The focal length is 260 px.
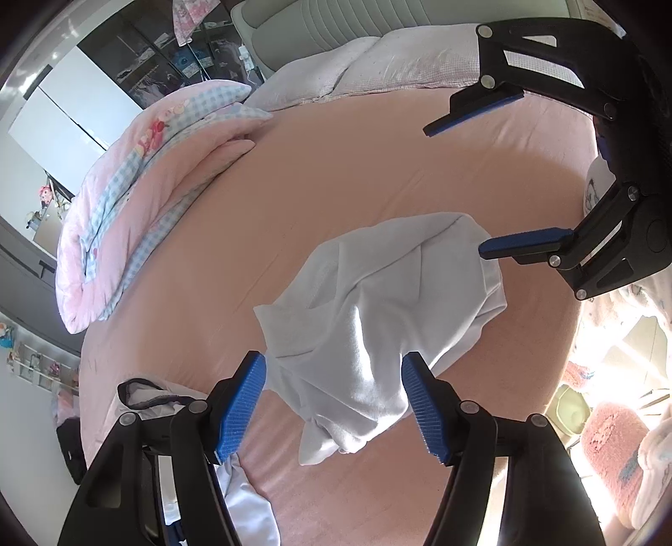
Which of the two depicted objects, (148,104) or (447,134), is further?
(148,104)

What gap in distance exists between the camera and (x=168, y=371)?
375mm

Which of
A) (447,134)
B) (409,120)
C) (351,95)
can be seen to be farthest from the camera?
(351,95)

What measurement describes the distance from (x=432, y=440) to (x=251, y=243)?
1.288ft

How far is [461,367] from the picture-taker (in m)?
0.186

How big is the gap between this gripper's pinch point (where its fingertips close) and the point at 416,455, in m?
0.128

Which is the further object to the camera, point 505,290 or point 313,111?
point 313,111

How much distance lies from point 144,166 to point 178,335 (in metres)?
0.541

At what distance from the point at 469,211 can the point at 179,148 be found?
27.12 inches

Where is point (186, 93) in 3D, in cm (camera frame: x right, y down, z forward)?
(-42.4, -56.2, 49.9)

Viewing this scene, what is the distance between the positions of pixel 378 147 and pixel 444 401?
39.6 cm

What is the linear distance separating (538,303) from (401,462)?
0.178 m

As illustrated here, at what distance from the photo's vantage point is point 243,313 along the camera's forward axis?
0.340 meters

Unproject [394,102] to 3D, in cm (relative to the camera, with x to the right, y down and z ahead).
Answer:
(12.9, -38.6, 42.7)

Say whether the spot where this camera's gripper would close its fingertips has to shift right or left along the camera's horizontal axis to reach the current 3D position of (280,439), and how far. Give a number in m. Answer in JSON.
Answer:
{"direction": "left", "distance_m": 0.053}

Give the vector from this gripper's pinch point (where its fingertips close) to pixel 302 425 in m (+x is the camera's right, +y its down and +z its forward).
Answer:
(-0.029, 0.101, 0.094)

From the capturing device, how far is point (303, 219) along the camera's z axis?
14.54 inches

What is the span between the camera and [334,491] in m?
0.178

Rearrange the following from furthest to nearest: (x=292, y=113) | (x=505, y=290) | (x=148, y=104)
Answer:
(x=148, y=104) → (x=292, y=113) → (x=505, y=290)

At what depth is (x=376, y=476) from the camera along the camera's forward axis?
17.2 centimetres

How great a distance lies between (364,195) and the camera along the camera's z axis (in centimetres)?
33.1

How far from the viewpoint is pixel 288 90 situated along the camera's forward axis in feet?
2.305

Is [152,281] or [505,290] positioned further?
[152,281]

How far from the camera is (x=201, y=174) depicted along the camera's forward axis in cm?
62.3

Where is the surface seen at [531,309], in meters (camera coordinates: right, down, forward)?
(0.171, 0.020, 0.172)

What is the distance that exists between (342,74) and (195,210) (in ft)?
1.932

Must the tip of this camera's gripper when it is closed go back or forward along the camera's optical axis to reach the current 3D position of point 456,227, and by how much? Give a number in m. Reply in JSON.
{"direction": "forward", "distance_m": 0.027}
